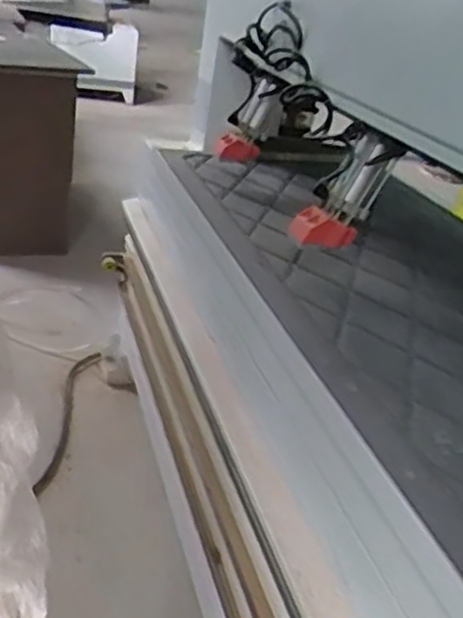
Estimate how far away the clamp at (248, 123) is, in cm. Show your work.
Edges: (275, 84), (222, 160)
Actual span ≈ 19.3 cm
Span in the image = √((275 − 222)² + (160 − 84)²) = 93 px
Focal length ≈ 700 px
Distance from the camera = focal length × actual span ÷ span in the image = 700 × 19.3 ÷ 93 = 145.3 cm
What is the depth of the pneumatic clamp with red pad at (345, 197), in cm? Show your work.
Edges: (387, 140), (306, 245)
Actual span ≈ 20.3 cm
Span in the image = √((387 − 306)² + (245 − 140)²) = 133 px
Distance from the camera = focal length × actual span ÷ span in the image = 700 × 20.3 ÷ 133 = 106.8 cm
